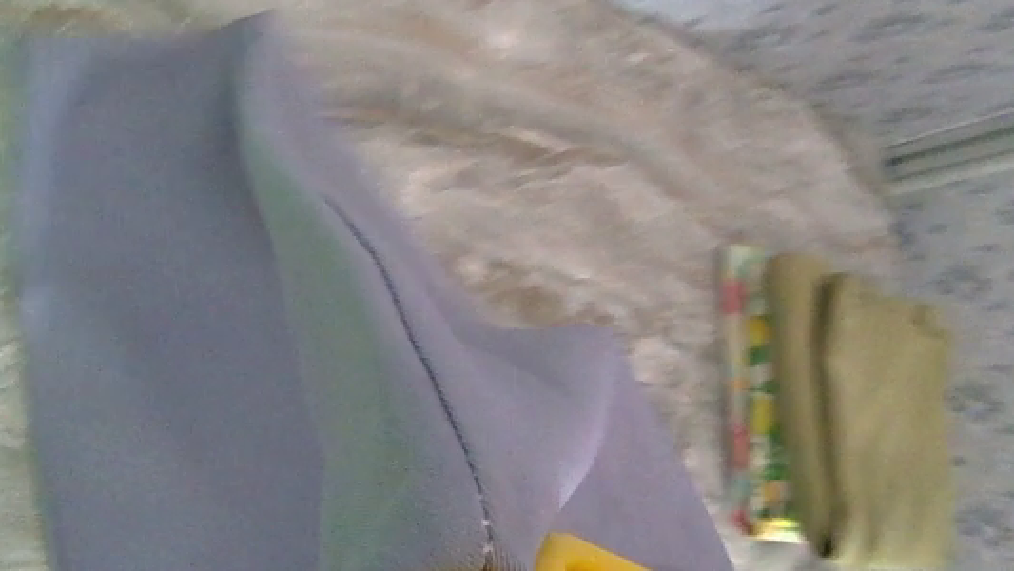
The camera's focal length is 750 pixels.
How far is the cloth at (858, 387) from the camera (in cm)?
49.1
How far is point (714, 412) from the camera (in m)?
0.51
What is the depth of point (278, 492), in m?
0.29
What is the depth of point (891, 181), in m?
0.78
